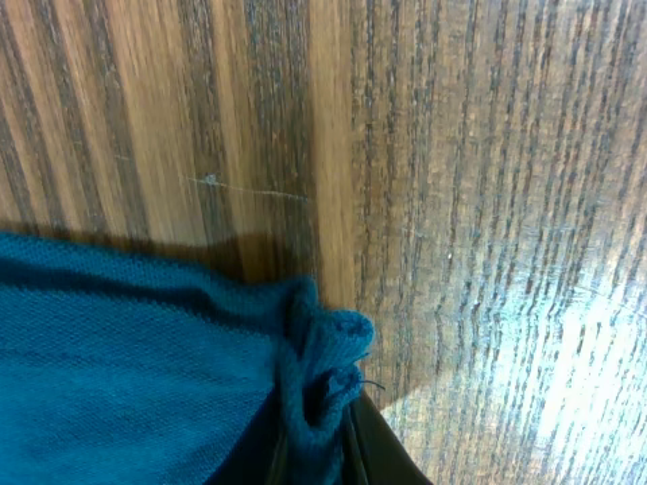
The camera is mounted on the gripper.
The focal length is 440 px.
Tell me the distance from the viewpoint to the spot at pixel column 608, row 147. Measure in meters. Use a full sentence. The spot at pixel column 608, row 147 appears at a camera distance of 0.070 m.
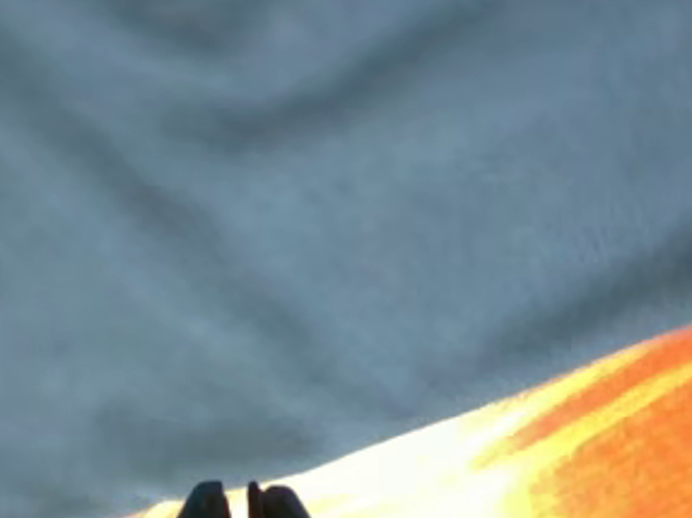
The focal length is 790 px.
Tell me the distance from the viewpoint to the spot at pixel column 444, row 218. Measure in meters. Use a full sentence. The spot at pixel column 444, row 218 appears at a camera distance of 0.176 m.
